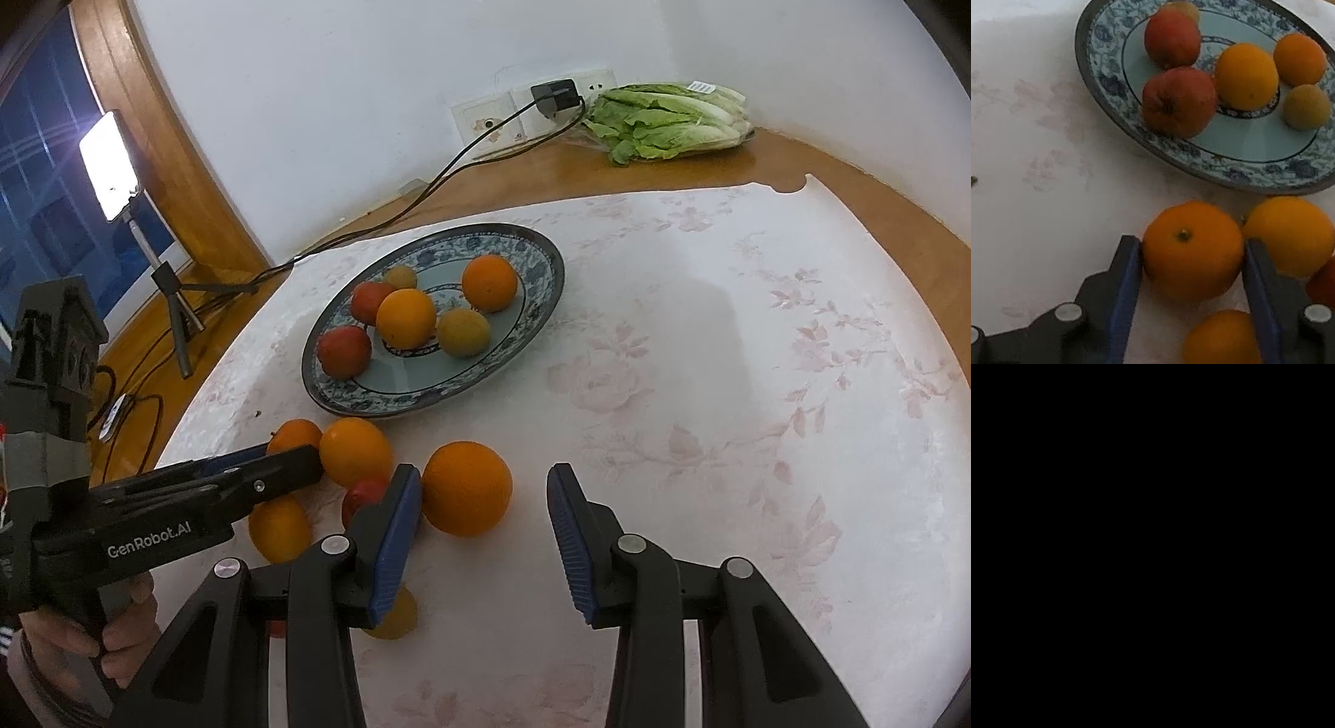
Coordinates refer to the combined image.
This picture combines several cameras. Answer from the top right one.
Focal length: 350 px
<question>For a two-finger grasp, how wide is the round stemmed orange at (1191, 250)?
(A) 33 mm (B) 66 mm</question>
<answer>(A) 33 mm</answer>
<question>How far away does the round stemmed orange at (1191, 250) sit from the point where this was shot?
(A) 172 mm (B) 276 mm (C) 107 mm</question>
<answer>(C) 107 mm</answer>
